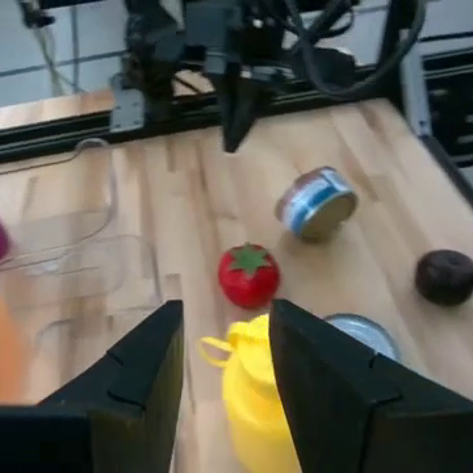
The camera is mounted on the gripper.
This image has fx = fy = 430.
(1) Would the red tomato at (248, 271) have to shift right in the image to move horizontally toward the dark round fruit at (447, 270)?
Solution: yes
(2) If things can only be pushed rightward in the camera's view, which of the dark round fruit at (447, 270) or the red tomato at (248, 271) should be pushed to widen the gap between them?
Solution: the dark round fruit
